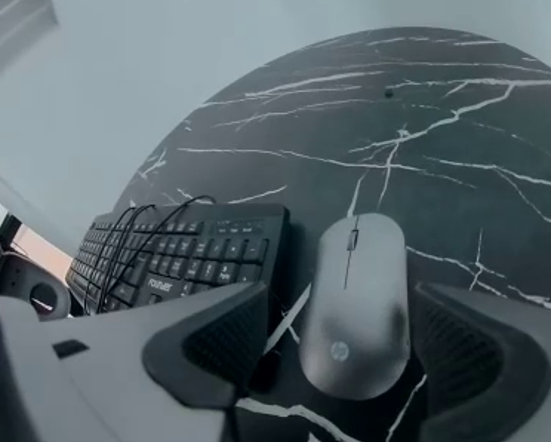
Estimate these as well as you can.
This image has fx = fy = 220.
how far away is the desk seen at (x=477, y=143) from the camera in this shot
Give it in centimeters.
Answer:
About 13.8 centimeters
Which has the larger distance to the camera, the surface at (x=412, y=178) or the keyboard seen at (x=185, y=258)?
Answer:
The keyboard seen at (x=185, y=258)
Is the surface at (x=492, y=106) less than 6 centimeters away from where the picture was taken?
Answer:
No
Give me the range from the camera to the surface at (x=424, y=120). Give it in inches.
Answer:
About 7.1 inches
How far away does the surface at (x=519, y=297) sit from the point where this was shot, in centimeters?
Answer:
About 8.3 centimeters
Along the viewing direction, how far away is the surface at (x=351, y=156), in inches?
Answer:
About 8.3 inches
